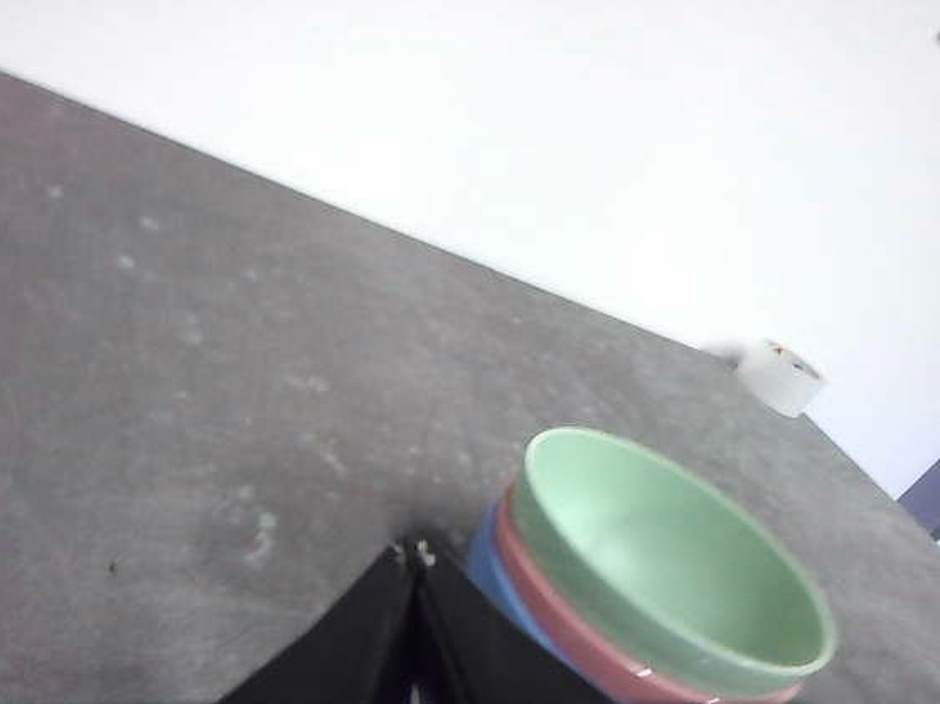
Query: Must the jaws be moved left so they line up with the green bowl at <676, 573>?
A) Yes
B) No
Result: B) No
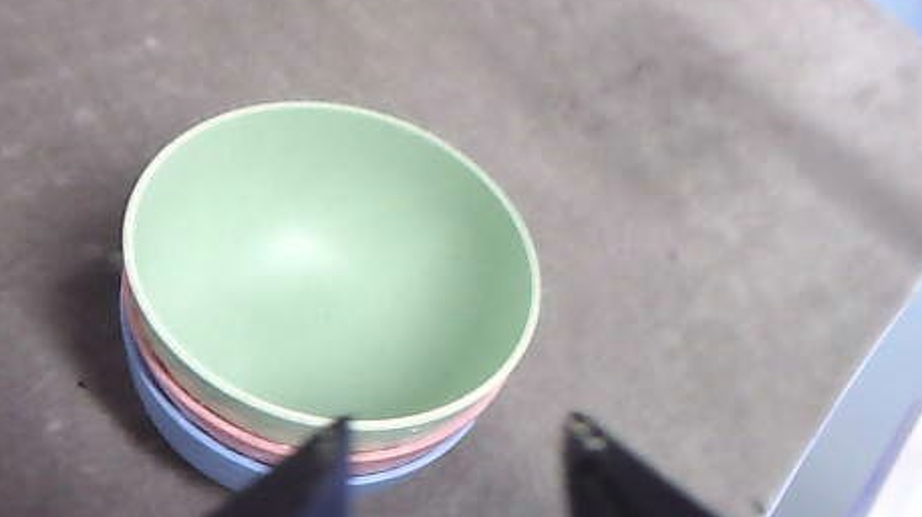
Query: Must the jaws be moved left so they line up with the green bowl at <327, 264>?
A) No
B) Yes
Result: B) Yes
